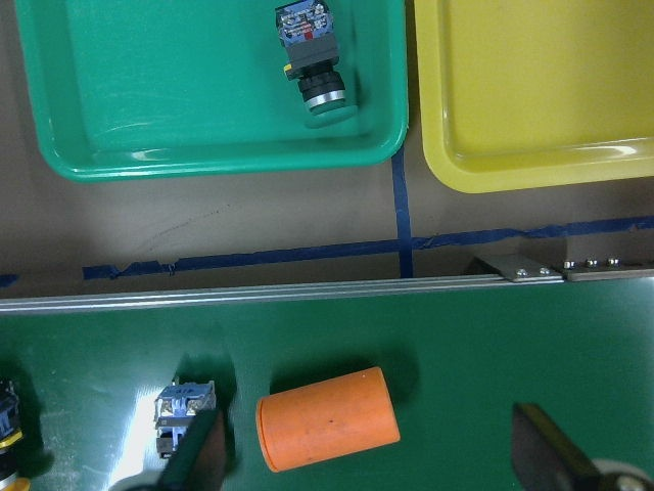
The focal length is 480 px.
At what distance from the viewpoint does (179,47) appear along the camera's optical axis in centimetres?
32.8

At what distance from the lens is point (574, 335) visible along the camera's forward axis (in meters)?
0.30

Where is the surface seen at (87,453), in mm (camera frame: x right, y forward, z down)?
(-162, 317, 139)

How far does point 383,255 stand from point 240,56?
176 mm

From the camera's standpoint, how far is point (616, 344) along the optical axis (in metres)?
0.30

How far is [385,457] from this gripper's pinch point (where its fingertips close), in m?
0.18

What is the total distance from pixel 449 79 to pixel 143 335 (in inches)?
10.50

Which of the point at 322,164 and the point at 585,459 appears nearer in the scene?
the point at 585,459

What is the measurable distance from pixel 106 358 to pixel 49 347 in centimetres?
3.7

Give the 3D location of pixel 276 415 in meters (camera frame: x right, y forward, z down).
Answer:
(-0.032, 0.285, 0.102)

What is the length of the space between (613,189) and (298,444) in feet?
0.95

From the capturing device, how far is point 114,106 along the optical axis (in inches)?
13.23

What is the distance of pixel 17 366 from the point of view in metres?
0.30

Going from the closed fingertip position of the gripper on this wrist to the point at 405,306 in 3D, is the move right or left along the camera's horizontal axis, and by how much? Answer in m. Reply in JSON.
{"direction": "right", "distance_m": 0.036}

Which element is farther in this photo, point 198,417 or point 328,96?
point 328,96

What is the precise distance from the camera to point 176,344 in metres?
0.30

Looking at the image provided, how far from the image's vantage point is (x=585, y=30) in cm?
32.7

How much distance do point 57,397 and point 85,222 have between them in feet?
0.41

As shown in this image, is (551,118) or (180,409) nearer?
(180,409)

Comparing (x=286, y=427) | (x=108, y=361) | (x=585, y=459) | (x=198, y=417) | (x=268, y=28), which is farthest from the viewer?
(x=268, y=28)

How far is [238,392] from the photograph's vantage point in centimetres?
31.0

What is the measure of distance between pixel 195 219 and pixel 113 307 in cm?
9.0

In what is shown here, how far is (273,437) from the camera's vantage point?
285 mm

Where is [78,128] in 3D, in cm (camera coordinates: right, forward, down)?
(-17.7, 33.4, -8.3)

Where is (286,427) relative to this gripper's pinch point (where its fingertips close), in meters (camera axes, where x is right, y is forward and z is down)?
(-0.037, 0.123, 0.051)

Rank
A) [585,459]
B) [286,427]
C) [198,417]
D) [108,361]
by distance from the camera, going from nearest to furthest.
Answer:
[585,459]
[198,417]
[286,427]
[108,361]

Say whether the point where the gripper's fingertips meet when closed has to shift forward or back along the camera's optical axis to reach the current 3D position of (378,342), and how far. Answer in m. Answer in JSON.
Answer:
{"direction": "forward", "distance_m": 0.143}
